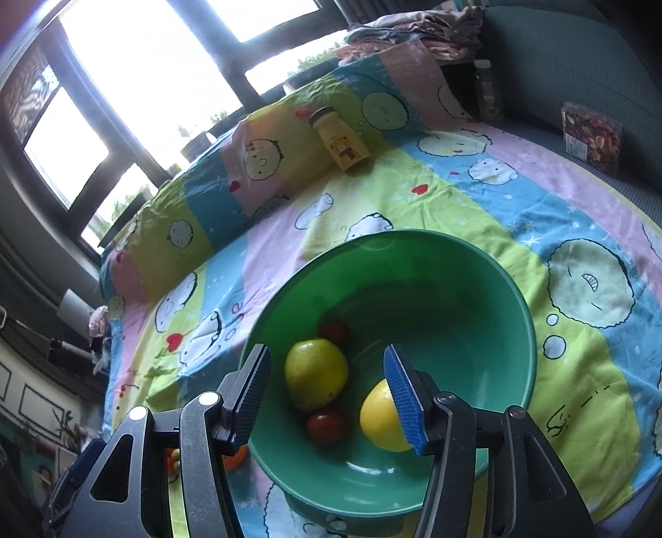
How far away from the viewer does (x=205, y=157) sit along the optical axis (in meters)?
0.523

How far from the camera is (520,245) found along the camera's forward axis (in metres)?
0.213

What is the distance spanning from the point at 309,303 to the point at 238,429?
6.81 inches

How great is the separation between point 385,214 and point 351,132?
221 mm

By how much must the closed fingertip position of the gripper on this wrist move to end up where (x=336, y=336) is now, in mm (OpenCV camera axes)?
(6, 13, 104)

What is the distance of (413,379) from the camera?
0.282ft

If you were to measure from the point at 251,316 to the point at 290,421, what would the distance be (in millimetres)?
170

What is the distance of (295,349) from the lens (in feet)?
0.668

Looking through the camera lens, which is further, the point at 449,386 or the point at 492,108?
the point at 492,108

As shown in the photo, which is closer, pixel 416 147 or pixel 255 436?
pixel 255 436

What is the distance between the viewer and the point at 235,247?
0.505 metres

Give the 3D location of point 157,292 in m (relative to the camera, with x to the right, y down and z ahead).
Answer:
(-0.458, 0.025, 0.572)

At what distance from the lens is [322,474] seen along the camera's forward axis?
14.8cm

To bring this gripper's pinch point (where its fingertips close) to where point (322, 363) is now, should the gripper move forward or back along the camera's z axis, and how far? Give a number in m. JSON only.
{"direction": "forward", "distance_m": 0.062}

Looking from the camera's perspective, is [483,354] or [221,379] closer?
[483,354]

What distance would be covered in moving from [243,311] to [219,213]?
1.011 ft

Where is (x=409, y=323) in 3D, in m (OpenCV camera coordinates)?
(0.073, 0.036, 0.222)

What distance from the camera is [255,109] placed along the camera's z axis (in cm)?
96.3

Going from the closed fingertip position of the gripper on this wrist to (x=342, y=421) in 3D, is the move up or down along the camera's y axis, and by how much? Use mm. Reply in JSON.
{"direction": "down", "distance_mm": 73}

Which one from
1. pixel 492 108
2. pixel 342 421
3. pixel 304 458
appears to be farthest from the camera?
pixel 492 108

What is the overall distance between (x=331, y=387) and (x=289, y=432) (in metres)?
0.052

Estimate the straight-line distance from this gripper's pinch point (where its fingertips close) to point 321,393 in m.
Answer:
0.077

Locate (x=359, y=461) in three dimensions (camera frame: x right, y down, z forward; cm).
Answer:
(2.4, 13.9, 16.4)

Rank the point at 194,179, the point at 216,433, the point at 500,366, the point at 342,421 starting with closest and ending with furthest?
the point at 216,433 → the point at 500,366 → the point at 342,421 → the point at 194,179

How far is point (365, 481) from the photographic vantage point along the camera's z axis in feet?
0.472

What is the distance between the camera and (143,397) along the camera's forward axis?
34.1 centimetres

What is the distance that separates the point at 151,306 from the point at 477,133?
2.899ft
